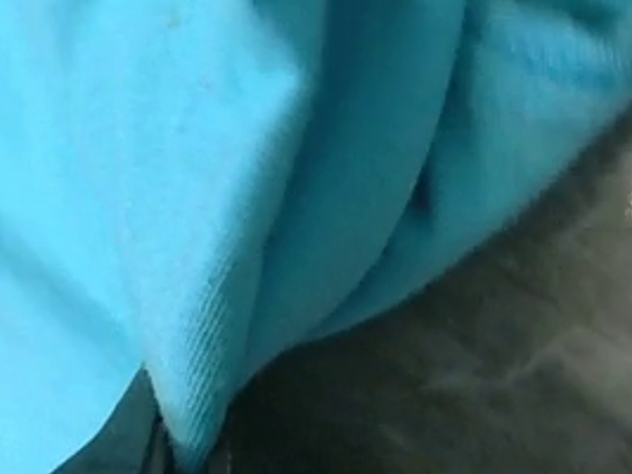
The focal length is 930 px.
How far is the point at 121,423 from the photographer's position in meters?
0.108

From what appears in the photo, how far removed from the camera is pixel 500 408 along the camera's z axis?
132 millimetres

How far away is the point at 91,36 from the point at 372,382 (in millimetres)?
68

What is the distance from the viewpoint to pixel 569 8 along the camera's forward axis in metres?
0.106

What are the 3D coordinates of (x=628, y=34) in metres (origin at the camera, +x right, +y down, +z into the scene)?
(0.032, -0.021, 0.100)

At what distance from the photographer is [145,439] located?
0.103 metres

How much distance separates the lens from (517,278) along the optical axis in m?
0.125

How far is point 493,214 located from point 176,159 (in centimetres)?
3.9

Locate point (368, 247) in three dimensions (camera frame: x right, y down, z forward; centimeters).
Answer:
(0.6, 0.1, 11.6)

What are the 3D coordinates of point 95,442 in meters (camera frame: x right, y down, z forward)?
(-0.025, 0.023, 0.102)

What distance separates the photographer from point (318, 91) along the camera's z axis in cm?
11.1

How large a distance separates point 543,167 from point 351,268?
0.026m

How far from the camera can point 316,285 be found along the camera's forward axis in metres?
0.114

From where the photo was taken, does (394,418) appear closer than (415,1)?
No

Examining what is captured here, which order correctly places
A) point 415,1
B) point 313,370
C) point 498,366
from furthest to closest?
point 313,370
point 498,366
point 415,1

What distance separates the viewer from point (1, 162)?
18.7cm

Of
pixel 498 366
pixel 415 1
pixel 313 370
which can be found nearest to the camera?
pixel 415 1

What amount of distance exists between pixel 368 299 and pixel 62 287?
77mm

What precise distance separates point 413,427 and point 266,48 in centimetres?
6.8

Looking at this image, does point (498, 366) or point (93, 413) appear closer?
point (498, 366)

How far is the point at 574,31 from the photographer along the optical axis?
102 mm

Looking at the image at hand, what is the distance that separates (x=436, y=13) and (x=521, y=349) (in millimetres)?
47

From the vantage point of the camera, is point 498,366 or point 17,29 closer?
point 498,366
